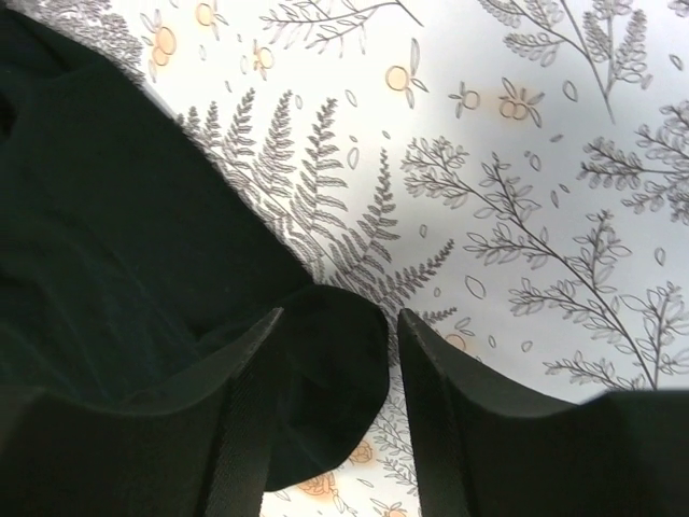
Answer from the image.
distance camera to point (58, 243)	24.2 centimeters
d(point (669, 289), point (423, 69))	11.1 centimeters
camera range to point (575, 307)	15.2 centimeters
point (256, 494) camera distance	10.5 centimeters
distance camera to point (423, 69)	14.8 centimeters
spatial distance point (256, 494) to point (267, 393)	2.5 centimeters
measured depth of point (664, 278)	13.8 centimeters
